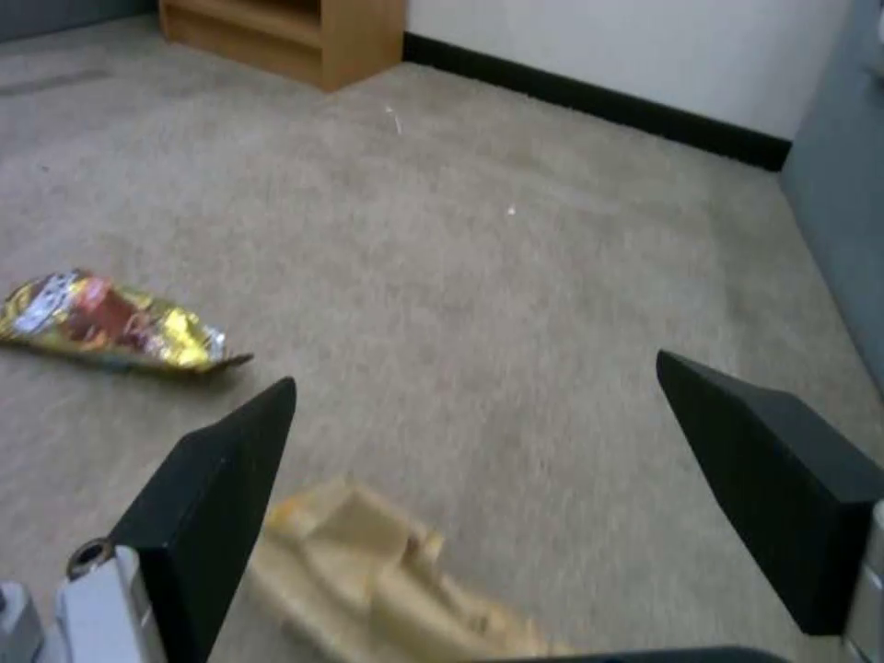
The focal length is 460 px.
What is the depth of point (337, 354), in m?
0.375
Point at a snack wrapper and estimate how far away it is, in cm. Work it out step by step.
Location: (111, 321)
Opposite edges: (118, 367), (135, 290)
Span in the image = √((135 - 118)² + (367 - 290)²) = 79 px
True span ≈ 5.8 cm
Depth = focal length · true span / span in the image = 460 · 5.8 / 79 = 33.8 cm
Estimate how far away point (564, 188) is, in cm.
68.6
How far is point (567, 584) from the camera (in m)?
0.266
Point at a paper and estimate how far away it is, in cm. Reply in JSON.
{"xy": [368, 561], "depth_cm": 20.3}
